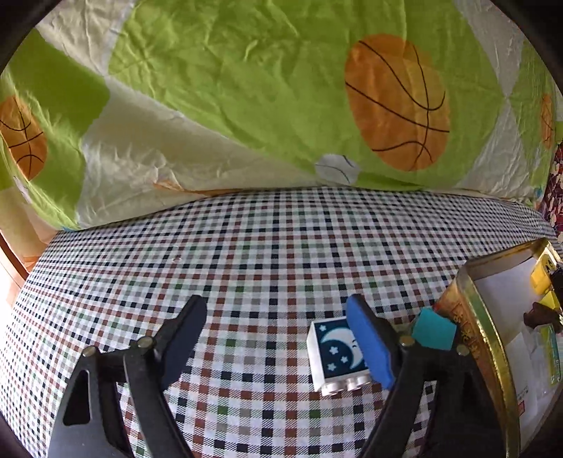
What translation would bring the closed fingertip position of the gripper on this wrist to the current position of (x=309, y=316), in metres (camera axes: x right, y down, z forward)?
(0.026, 0.021, 0.021)

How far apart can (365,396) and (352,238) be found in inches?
5.88

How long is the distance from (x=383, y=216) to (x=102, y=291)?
32.6 cm

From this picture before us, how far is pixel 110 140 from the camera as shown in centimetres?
17.7

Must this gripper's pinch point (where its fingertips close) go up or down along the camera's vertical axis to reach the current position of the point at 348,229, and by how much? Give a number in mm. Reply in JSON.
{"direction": "up", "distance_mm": 47}

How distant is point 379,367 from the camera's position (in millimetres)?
65

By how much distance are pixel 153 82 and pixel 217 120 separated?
8.3 cm

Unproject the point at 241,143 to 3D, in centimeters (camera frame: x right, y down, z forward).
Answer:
(-3.6, -10.4, 21.4)

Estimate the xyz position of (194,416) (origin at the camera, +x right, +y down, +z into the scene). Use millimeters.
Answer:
(-51, 112, 96)

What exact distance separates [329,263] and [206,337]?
0.12 m

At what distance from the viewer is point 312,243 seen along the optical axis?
0.21 metres

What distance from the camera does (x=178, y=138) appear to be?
0.20 meters

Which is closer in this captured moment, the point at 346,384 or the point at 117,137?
the point at 346,384

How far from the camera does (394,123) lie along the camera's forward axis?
17.9cm

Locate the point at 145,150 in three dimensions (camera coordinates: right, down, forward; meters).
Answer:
(-0.150, -0.104, 0.200)

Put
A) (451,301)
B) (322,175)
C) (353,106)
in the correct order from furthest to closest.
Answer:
(322,175) → (353,106) → (451,301)

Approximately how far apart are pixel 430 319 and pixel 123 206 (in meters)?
0.35

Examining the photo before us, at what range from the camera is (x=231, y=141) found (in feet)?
0.69

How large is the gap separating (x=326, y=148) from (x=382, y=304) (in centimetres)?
16.3

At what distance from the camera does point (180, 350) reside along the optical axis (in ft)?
0.24

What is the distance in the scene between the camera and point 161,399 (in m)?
0.04

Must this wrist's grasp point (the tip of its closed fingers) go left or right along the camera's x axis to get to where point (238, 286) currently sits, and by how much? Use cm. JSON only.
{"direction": "left", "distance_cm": 3.0}

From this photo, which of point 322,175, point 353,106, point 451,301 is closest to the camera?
point 451,301

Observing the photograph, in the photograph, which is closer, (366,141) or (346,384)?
(346,384)

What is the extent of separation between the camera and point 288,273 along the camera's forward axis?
183mm

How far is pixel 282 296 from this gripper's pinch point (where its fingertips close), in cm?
3.7

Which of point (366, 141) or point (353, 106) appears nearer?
point (353, 106)
